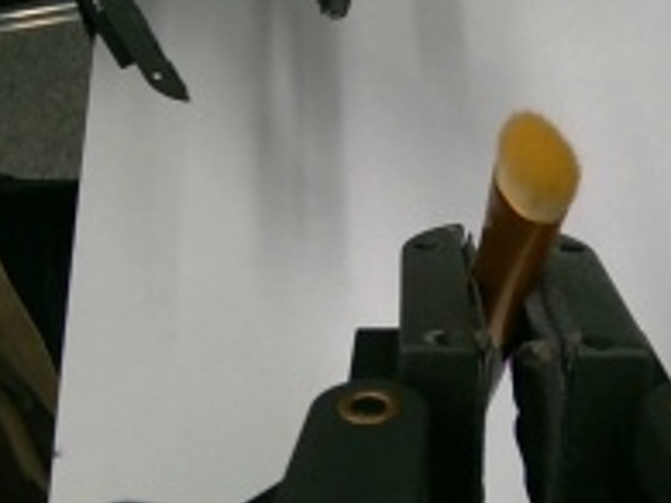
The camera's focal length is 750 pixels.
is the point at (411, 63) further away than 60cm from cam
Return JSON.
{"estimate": false}

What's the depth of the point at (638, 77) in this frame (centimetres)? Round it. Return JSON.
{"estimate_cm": 30}

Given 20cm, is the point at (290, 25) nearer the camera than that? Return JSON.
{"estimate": false}

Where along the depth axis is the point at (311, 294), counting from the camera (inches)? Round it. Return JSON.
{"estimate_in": 12}

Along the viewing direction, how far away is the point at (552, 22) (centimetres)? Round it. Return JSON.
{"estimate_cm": 33}

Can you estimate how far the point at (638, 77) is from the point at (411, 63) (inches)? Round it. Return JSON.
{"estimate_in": 4}

